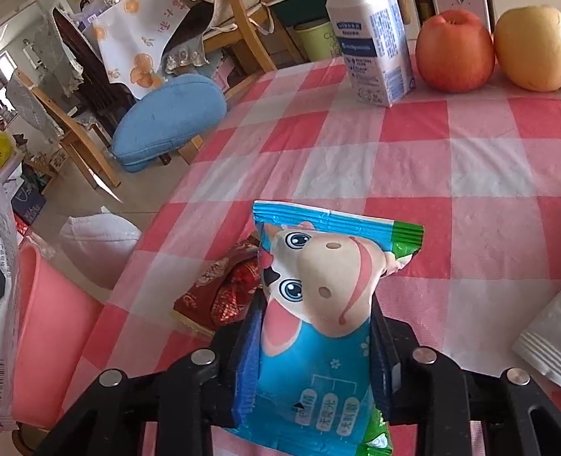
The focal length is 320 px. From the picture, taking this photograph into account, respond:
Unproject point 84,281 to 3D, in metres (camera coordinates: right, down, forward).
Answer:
(-0.901, 0.246, 1.231)

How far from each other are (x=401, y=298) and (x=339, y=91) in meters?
0.239

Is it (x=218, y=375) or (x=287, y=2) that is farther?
(x=287, y=2)

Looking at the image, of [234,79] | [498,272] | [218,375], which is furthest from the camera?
[234,79]

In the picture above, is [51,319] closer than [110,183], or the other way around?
[51,319]

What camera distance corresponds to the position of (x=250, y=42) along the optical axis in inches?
44.24

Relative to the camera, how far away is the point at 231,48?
1.662 metres

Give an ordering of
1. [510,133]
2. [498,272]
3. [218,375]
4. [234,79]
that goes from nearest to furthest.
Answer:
[218,375]
[498,272]
[510,133]
[234,79]

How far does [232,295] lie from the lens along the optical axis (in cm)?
16.3

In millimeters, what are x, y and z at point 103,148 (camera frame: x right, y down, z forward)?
(-1001, -429, 1538)

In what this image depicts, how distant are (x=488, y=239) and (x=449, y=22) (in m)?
0.188

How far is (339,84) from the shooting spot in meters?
0.315

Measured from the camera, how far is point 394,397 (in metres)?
0.068

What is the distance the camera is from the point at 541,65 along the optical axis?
0.160 meters

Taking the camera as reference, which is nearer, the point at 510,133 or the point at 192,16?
the point at 510,133

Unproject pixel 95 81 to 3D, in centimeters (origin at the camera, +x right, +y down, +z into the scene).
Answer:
(-81.5, -61.0, 108.9)

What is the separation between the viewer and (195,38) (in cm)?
112.7

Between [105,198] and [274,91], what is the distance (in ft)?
5.386

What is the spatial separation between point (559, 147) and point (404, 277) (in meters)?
0.151

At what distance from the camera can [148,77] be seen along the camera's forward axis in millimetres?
1112

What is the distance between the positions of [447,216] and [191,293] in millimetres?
156

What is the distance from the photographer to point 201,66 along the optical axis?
1.346 m
